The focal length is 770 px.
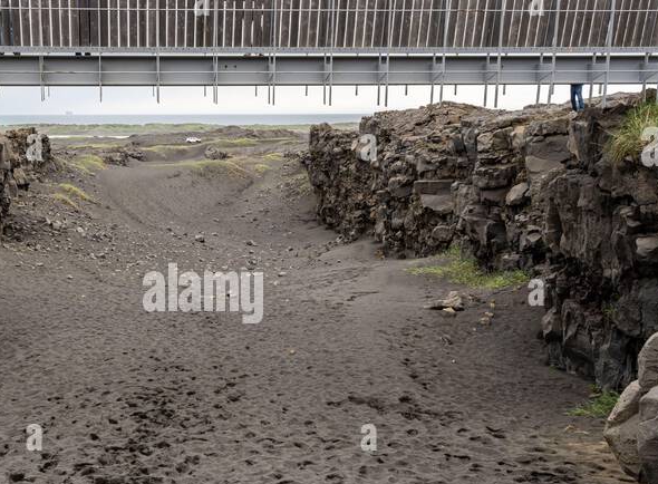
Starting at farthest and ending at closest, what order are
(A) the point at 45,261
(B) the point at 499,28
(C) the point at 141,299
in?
(A) the point at 45,261 → (C) the point at 141,299 → (B) the point at 499,28

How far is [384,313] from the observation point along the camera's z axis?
22.0m

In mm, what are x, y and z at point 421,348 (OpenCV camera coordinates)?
(2167, 2612, 18997)

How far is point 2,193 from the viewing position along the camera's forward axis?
106 feet

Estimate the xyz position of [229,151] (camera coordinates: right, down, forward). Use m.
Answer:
(-8.97, -7.91, 68.71)

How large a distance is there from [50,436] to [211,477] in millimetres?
3317

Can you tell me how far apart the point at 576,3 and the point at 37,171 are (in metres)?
31.9

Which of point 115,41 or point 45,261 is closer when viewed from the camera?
point 115,41

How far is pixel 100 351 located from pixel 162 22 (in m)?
7.53

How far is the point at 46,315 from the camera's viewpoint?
20.9 metres

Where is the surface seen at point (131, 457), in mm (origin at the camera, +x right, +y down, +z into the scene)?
(-3135, 3419, 11604)

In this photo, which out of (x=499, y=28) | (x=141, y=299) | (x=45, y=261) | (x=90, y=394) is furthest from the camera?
(x=45, y=261)

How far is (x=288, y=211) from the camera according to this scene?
46813mm

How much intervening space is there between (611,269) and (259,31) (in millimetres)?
8534

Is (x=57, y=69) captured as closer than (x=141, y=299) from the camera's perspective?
Yes

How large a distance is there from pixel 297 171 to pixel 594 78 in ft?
120

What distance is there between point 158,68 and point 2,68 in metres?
3.22

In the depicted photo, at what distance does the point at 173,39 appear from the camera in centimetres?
1649

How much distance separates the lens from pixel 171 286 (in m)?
27.4

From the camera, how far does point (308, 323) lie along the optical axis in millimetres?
21328

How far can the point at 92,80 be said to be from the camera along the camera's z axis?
52.7ft

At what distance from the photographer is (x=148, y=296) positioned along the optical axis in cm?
2483

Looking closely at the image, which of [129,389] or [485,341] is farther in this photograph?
[485,341]
